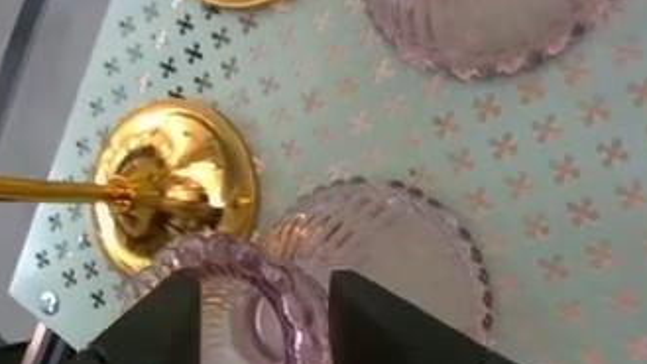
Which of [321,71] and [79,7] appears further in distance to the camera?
[79,7]

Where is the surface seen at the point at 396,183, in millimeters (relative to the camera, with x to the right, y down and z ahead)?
(20, 1, 194)

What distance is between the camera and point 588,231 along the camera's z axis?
177 millimetres

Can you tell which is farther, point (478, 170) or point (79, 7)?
point (79, 7)

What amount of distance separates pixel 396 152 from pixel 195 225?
2.71 inches

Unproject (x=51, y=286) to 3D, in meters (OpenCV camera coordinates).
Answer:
(-0.116, 0.045, 0.256)

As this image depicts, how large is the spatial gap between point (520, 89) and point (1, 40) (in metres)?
1.688

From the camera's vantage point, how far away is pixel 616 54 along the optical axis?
17.7 cm

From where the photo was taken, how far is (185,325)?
3.24 inches

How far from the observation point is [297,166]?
207 millimetres

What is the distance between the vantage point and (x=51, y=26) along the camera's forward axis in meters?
1.501

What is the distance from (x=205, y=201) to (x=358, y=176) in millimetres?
51

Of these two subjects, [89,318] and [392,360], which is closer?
[392,360]

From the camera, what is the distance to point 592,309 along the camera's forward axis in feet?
0.577

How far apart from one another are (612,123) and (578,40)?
0.075ft

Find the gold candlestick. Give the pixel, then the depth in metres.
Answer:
(166, 183), 0.212 metres

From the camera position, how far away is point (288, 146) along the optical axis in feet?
0.688

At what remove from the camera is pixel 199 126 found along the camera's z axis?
21.6 centimetres
